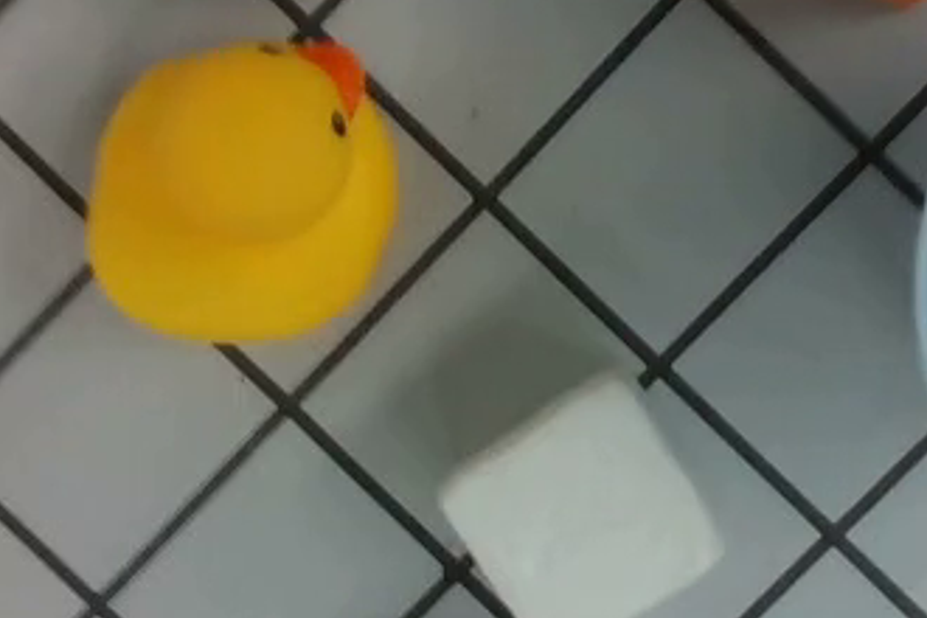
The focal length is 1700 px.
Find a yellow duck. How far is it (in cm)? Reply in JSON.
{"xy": [237, 198], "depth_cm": 25.6}
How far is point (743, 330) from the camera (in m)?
0.28
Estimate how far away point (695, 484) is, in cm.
28.5
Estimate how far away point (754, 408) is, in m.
0.28
